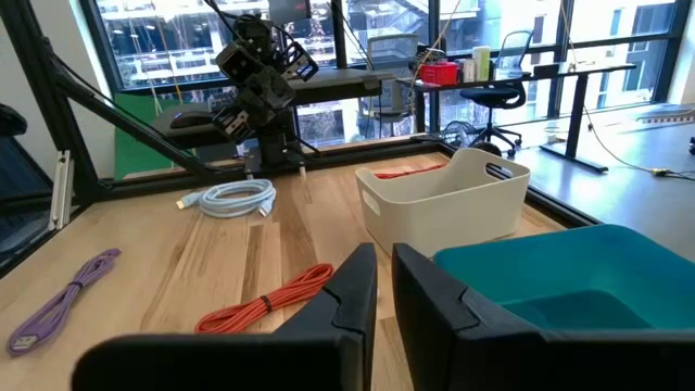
Query: Compare the depth of the surface at <128, 330> and the surface at <375, 360>; which is closer to the camera?
Result: The surface at <375, 360>
Query: Compare the depth of the surface at <193, 98> and the surface at <26, 104>; which is closer to the camera?
Result: The surface at <26, 104>
Query: Compare the depth of the surface at <615, 299> and the surface at <200, 144>; which is closer to the camera?
Result: The surface at <615, 299>
Query: please estimate depth for the surface at <465, 212>
Result: 15.4 inches
Query: Any idea how far the surface at <375, 360> is from the surface at <615, 299>?
Result: 9.0 inches
Query: Checking: how far is the surface at <128, 330> from the surface at <193, 98>?
Result: 138.6 inches
